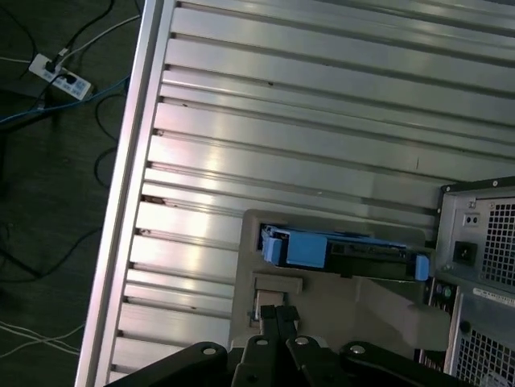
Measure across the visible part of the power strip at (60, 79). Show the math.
Real size ≈ 7.6 cm
Endpoints: (56, 87), (66, 69)
Size in the image = sqrt((66 - 56)^2 + (87 - 69)^2) = 21 px
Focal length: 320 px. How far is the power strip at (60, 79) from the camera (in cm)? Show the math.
Depth = focal length * real size / size in the image = 320 * 7.6 / 21 = 115.8 cm
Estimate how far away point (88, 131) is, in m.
1.20
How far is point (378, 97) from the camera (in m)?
0.39
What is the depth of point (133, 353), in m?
0.37
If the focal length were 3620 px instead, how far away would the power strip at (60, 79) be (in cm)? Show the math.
Depth = focal length * real size / size in the image = 3620 * 7.6 / 21 = 1310.1 cm
